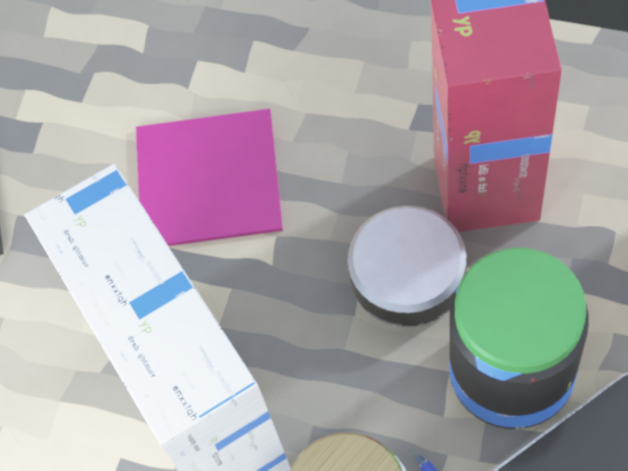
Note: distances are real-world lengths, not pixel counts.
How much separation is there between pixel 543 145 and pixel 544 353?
15.2 cm

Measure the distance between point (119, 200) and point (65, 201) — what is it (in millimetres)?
31

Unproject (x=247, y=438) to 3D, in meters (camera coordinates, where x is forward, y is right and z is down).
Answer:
(0.720, -0.038, 0.117)

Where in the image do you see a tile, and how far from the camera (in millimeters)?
[209,177], 972 millimeters

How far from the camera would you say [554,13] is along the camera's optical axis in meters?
1.959

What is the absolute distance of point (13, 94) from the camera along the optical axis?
103.0 centimetres

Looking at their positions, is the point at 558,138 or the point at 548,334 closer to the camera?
the point at 548,334

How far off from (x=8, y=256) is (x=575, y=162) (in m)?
0.440

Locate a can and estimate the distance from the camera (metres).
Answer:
(406, 265), 0.888 metres

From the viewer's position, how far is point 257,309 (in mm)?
922

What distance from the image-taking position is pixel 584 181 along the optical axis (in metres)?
0.944

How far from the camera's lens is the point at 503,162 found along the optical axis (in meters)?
0.848

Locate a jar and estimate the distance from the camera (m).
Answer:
(517, 337), 0.766 m

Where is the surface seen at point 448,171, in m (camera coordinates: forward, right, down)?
(0.851, 0.092, -0.044)

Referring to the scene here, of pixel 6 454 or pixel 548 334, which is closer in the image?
pixel 548 334

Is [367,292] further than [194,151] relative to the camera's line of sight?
No

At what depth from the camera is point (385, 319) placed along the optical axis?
2.940 feet

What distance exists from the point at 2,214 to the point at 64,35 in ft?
0.560

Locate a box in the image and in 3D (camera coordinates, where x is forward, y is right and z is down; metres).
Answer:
(492, 108), at (0.786, 0.113, -0.080)

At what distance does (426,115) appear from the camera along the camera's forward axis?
3.229 feet

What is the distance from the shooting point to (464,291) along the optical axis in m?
0.784
